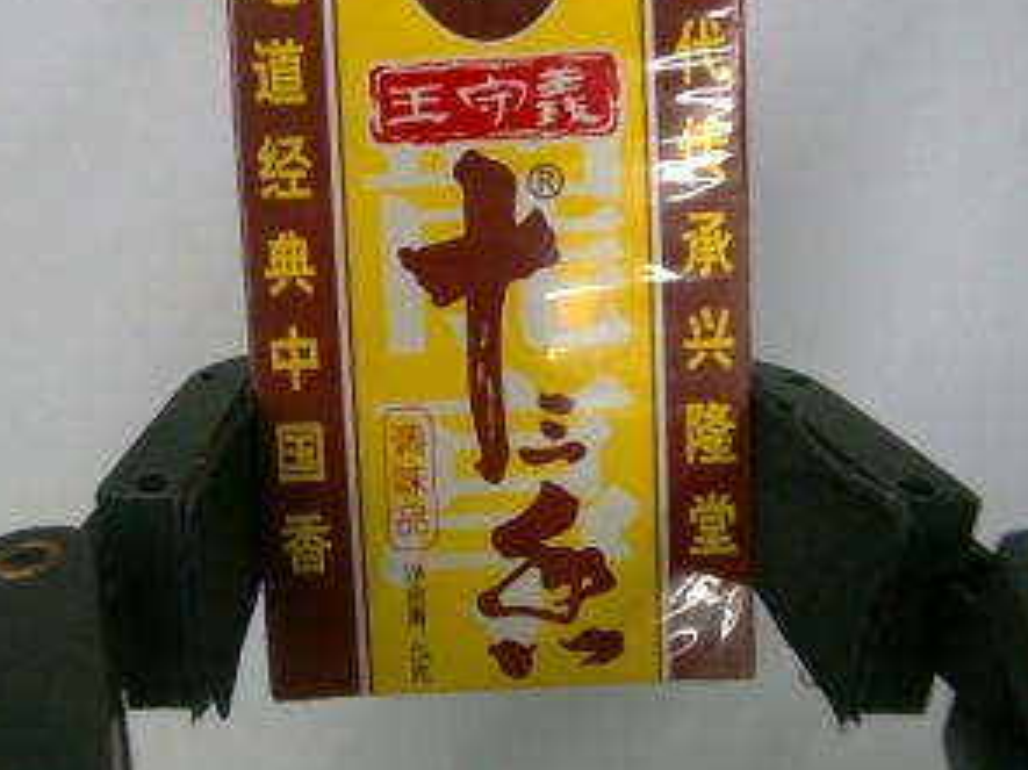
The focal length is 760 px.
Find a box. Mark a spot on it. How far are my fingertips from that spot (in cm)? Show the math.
Where the fingertips would meet: at (480, 415), depth ≈ 11.4 cm
Box: at (489, 92), depth ≈ 7.6 cm
Ahead = object depth - fingertip depth = 7.6 - 11.4 = -3.8 cm
Right of the fingertips ≈ -0.2 cm
Down from the fingertips ≈ -3.5 cm
Straight-line distance = √(ahead² + right² + down²) = √((-3.8)² + (-0.2)² + (-3.5)²) = 5.2 cm
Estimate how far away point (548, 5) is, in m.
0.07
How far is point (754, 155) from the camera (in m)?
0.17
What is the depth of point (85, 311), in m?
0.22
